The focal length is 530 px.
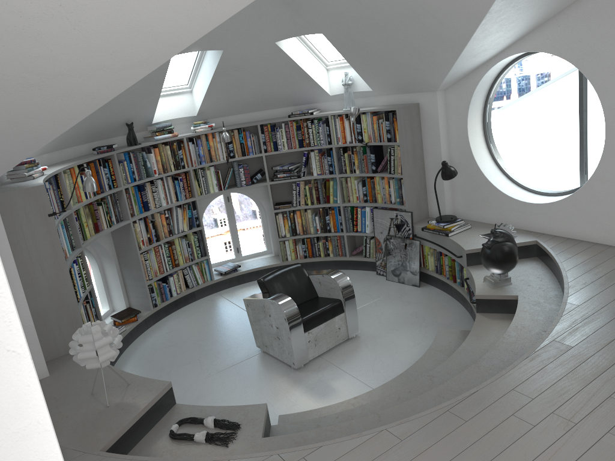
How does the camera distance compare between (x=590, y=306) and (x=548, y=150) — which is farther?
(x=548, y=150)

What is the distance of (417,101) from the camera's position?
6074 millimetres

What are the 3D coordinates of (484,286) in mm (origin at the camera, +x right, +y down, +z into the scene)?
(1587, 640, 4761)

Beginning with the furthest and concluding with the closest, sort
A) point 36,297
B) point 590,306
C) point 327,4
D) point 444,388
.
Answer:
point 327,4 → point 36,297 → point 590,306 → point 444,388

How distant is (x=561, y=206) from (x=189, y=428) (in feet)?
12.7

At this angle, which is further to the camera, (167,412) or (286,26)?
(286,26)

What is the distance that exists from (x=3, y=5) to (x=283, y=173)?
16.5ft

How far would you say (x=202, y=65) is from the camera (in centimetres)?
612

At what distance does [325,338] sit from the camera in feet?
16.4

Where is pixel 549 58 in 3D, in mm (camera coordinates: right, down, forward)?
(14686, -9460, 32262)

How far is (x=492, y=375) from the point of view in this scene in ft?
11.4

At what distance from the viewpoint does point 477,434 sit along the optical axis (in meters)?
2.71

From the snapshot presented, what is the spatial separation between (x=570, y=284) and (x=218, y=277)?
427cm

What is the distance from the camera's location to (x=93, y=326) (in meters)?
3.41

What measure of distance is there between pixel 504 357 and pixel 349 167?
347 centimetres

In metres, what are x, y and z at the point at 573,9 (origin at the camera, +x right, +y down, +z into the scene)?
(2.26, -1.74, 4.52)

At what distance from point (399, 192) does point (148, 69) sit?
398cm

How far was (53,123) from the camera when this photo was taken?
303 centimetres

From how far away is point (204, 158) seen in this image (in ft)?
21.6

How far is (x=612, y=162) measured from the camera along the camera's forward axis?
4585mm

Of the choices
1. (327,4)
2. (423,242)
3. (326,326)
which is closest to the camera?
(327,4)

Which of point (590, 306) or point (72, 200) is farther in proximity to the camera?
point (72, 200)

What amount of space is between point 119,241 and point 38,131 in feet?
10.4
